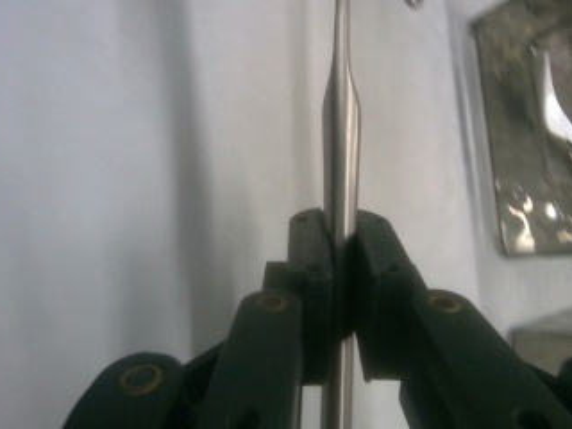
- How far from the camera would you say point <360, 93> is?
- about 6.6 in
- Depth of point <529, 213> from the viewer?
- about 8.0 in
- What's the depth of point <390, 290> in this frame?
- about 2.9 in
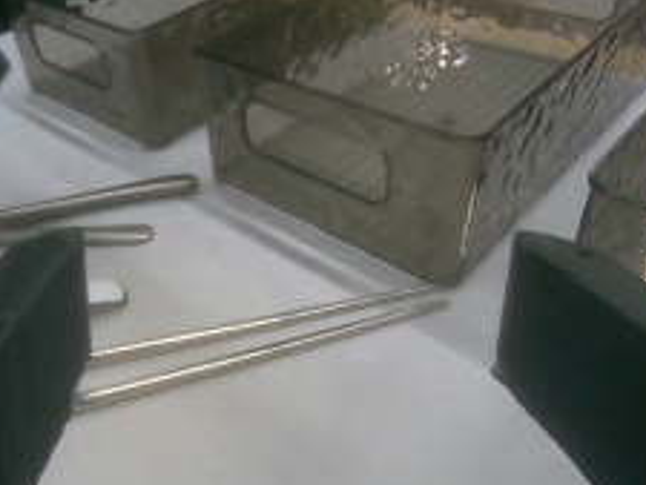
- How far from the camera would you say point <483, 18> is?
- about 18.6 in
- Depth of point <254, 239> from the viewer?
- about 12.0 in
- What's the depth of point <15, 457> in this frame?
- about 2.8 in
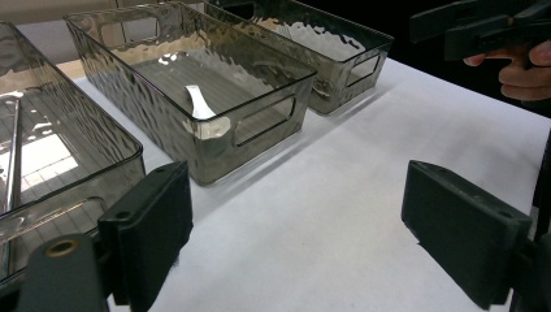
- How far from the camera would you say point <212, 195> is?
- about 9.9 in
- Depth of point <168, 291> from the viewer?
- about 7.4 in
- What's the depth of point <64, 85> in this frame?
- about 9.4 in
